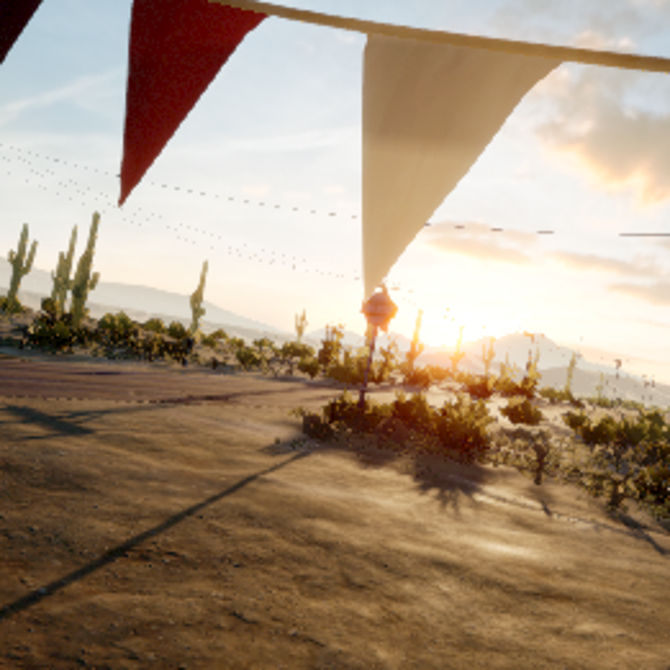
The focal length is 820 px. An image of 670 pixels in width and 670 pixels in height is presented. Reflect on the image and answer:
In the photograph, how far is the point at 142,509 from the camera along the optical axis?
40.8ft

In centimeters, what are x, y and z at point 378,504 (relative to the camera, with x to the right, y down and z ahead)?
(89, 333, 1584)

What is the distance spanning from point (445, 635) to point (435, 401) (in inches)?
1829

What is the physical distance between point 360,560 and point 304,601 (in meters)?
2.18

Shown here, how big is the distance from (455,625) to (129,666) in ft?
13.6

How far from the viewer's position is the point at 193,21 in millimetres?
1387

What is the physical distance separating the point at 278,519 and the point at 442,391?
6359cm

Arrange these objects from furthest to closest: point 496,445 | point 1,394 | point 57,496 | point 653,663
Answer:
1. point 496,445
2. point 1,394
3. point 57,496
4. point 653,663

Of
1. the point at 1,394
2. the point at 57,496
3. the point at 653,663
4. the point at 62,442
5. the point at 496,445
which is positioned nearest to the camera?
the point at 653,663

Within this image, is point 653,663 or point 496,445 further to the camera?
point 496,445

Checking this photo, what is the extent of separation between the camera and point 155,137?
4.60 ft

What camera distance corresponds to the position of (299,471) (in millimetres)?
17839

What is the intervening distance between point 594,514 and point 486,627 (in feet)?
36.3

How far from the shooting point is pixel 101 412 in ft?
70.1

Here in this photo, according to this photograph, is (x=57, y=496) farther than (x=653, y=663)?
Yes

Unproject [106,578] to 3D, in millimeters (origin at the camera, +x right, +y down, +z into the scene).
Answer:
(-2563, 2791, 9429)

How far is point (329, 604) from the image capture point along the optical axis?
9.75m

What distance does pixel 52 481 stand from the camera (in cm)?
1319

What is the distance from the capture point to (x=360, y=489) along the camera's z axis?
17130 mm

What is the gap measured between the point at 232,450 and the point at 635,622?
10.4 metres

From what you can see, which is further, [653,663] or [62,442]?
[62,442]

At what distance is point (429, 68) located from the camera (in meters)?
1.14

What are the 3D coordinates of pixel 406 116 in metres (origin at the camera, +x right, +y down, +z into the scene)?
(0.10, -0.30, 1.15)
